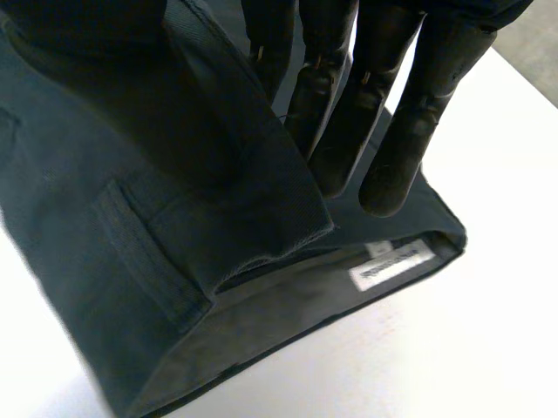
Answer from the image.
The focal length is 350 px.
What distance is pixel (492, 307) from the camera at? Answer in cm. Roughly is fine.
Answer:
26 centimetres
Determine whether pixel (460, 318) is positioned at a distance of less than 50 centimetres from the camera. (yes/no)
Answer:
yes
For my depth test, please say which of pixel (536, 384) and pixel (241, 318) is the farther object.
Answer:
pixel (536, 384)
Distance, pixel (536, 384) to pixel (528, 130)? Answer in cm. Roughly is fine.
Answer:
39 centimetres
